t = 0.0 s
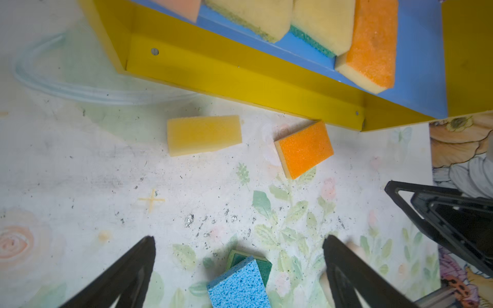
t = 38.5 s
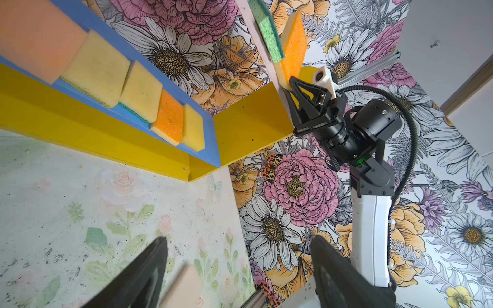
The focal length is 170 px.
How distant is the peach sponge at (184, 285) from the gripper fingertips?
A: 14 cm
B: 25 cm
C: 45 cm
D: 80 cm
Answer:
C: 45 cm
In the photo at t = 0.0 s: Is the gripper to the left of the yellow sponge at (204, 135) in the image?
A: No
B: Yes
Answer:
A: No
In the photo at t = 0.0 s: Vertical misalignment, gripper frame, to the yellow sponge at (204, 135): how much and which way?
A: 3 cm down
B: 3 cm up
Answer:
B: 3 cm up
